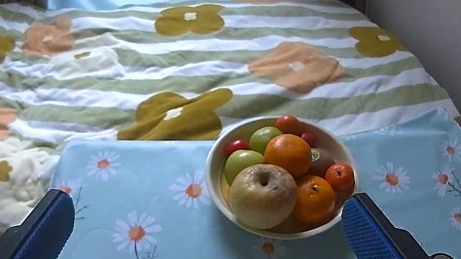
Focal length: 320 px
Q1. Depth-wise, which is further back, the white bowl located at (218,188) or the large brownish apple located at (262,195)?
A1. the white bowl

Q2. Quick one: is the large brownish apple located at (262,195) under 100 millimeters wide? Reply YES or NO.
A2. YES

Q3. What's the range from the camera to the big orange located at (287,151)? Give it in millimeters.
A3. approximately 357 millimeters

